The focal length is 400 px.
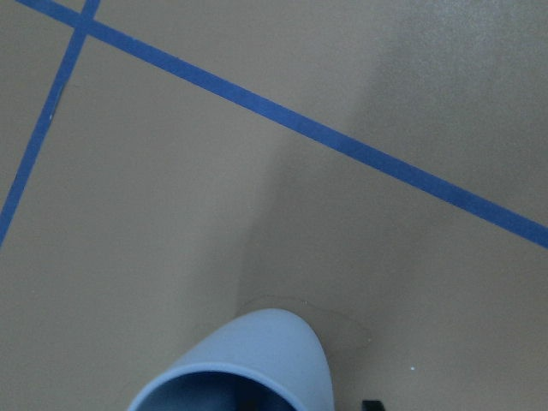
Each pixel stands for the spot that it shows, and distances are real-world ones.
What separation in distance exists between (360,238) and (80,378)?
0.21m

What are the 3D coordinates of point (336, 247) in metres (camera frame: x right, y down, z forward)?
(0.036, 0.026, 0.230)

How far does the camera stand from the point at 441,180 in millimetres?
218

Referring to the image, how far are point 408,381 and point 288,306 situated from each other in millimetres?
80

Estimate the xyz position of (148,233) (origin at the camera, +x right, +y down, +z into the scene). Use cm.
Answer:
(-8.0, 1.9, 25.1)

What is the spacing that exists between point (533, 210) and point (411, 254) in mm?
67

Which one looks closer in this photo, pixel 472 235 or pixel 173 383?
pixel 173 383

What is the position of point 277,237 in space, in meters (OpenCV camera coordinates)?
(0.002, 0.020, 0.236)

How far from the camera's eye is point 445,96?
21.5 centimetres

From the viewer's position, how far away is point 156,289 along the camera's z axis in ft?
0.83

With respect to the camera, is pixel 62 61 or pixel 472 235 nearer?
pixel 472 235

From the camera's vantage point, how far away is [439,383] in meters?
0.22

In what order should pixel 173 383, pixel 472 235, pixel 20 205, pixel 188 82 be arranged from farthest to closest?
pixel 20 205 > pixel 188 82 > pixel 472 235 > pixel 173 383

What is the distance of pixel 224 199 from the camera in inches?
9.48

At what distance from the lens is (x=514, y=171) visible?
0.21m

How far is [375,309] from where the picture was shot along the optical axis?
8.97 inches

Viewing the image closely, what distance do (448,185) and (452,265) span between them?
44 millimetres

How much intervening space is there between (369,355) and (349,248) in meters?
0.06

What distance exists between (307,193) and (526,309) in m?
0.13

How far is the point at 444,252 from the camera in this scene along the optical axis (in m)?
0.22

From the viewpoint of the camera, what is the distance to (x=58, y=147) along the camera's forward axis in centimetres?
26.0

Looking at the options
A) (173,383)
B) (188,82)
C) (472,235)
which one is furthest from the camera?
(188,82)

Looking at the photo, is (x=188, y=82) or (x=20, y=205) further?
(x=20, y=205)
